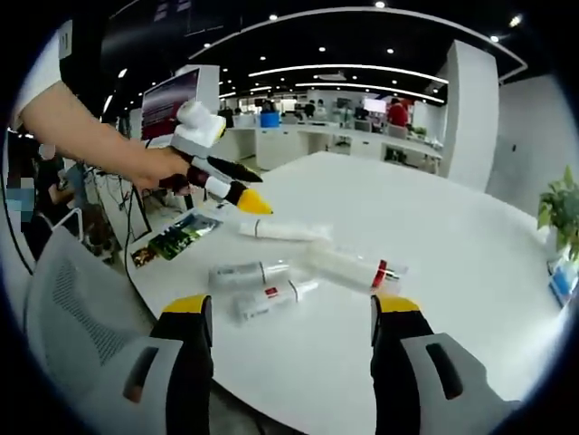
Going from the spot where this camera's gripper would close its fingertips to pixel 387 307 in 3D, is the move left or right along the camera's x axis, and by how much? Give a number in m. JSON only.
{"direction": "right", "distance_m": 0.039}

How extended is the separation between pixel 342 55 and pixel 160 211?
494.0cm

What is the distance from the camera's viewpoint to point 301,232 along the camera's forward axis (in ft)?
1.271

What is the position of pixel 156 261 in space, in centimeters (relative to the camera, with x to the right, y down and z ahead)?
(-26.4, 9.2, 30.1)

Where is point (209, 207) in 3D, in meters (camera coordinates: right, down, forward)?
(-0.225, -0.020, 0.494)

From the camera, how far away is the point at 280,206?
0.508 metres

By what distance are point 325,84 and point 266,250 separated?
622.1 centimetres

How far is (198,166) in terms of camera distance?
0.238 meters

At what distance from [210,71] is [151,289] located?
16.800 ft

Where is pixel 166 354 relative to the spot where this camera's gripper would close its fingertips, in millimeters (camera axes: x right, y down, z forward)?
(-59, -2, -82)

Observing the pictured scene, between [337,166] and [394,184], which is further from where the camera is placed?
[337,166]

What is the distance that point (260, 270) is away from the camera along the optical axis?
26.9 cm

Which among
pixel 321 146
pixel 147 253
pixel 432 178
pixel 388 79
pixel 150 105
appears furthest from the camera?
pixel 388 79

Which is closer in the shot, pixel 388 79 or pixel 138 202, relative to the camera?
pixel 138 202

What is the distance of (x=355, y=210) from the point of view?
490mm

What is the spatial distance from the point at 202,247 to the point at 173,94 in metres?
0.543

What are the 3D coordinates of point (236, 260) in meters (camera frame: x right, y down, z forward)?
(-0.097, 0.082, 0.325)

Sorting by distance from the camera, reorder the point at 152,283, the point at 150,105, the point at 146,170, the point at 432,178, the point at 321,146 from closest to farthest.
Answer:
the point at 146,170 → the point at 152,283 → the point at 150,105 → the point at 432,178 → the point at 321,146

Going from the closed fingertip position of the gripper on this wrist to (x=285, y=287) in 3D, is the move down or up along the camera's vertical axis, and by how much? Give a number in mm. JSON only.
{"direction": "down", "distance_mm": 41}

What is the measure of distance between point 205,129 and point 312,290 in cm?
27.9

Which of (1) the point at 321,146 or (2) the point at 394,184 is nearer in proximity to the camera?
(2) the point at 394,184

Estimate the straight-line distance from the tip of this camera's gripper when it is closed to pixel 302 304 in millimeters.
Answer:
143

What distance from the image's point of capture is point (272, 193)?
0.576 meters

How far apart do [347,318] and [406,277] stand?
141 mm

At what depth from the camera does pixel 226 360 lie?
170mm

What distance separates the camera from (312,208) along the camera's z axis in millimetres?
495

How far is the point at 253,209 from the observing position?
27.1 centimetres
